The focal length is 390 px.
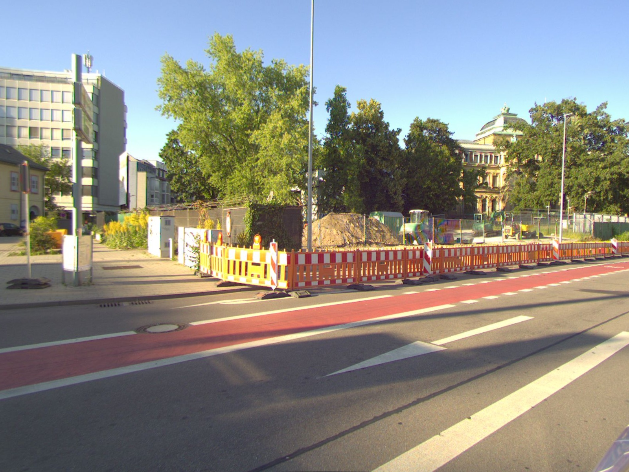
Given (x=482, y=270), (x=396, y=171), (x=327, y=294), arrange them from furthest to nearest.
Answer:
(x=396, y=171), (x=482, y=270), (x=327, y=294)

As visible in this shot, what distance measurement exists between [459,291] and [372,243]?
14298 mm

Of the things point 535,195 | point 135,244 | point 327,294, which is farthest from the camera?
point 535,195

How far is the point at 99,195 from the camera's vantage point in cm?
7379

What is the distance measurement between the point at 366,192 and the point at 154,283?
4336cm

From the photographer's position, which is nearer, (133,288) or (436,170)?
(133,288)

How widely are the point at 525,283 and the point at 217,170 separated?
36658 millimetres

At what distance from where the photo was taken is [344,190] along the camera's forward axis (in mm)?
46334

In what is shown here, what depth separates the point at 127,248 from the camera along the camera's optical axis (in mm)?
21931

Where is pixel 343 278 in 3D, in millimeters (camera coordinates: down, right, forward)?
(1134, 799, 10823)

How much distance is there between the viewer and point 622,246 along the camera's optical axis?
28.1 metres

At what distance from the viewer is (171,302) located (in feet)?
28.7

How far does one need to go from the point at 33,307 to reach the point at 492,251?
15434mm

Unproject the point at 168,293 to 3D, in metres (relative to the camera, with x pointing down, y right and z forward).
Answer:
(1.32, -3.53, 9.55)

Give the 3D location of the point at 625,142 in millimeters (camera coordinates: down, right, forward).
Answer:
(-13474, 46782, 57037)

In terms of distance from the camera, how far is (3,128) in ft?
228

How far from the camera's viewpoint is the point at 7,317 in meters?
7.14

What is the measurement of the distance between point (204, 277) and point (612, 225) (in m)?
47.0

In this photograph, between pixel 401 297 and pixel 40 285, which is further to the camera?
pixel 40 285

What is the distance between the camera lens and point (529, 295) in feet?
30.8

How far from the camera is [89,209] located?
71.9 m

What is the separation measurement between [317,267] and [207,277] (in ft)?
14.4

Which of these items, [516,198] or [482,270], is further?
[516,198]
